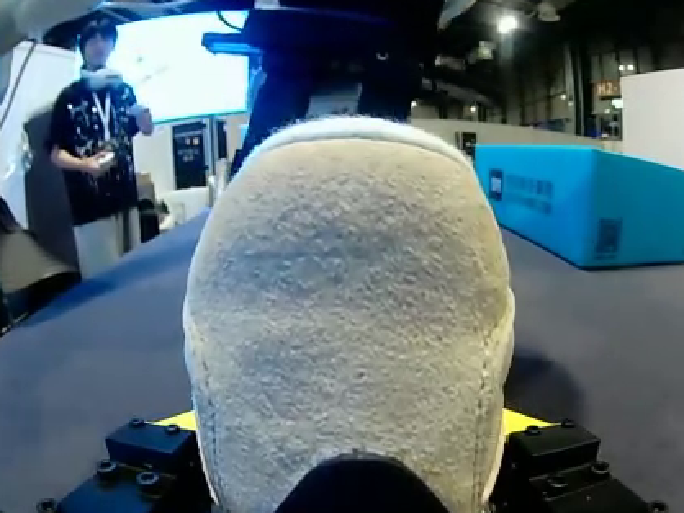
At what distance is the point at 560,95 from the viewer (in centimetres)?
476.7

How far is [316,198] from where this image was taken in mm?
62

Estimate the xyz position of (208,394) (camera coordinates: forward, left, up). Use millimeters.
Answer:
(61, 27, -27)

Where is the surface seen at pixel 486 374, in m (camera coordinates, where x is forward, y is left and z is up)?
(0.060, -0.028, -0.023)

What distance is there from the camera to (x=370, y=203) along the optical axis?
61mm

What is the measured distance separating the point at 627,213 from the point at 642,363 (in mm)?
245

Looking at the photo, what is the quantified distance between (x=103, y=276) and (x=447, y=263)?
47.6 cm

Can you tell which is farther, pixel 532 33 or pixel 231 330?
pixel 532 33

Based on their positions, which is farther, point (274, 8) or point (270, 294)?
point (274, 8)

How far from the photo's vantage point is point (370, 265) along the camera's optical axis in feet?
0.20

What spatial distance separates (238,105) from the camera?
5.644 feet

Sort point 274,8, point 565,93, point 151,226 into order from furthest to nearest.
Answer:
point 565,93, point 151,226, point 274,8

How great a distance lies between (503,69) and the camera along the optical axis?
5.68m

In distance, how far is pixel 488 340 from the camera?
0.06 meters

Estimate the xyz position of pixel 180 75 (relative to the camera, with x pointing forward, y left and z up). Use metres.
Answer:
(1.566, 0.892, 1.009)

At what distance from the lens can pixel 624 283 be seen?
11.12 inches

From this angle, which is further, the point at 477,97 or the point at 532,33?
the point at 532,33

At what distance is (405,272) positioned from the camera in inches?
2.38

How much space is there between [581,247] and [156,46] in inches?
83.27

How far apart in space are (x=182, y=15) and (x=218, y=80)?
502mm

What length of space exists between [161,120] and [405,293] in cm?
198.6

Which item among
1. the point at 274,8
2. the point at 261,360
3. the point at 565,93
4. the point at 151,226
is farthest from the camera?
the point at 565,93

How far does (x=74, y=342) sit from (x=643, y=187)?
0.63 m
